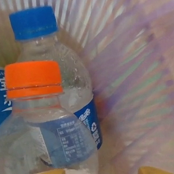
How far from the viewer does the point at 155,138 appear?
11.7 centimetres

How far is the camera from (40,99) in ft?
0.403

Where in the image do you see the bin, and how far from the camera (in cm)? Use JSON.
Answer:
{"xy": [163, 82], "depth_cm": 10.1}

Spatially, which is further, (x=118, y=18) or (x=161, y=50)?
(x=118, y=18)

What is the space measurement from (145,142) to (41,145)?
0.057 m

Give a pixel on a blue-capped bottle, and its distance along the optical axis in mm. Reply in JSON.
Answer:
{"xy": [45, 54], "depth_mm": 150}

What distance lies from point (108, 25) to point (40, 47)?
4.9 cm

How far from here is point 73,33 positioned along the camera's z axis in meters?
0.158

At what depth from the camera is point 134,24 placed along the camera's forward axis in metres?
0.108

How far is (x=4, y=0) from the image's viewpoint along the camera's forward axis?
0.508 ft

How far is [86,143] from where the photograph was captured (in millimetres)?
128

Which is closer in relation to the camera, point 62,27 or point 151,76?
point 151,76

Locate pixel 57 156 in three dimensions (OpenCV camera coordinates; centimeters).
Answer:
(-1.5, 3.6, 11.6)

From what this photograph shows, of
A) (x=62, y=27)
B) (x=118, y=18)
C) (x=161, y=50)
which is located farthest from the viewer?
(x=62, y=27)

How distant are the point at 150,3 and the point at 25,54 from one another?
3.60 inches

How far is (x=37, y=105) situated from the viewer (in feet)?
0.403

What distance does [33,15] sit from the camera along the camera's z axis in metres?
0.146

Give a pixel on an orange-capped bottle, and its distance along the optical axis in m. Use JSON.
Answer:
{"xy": [39, 129], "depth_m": 0.119}

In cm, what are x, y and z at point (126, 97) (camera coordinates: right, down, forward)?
(2.3, 0.6, 13.0)

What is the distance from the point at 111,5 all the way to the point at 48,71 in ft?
0.153
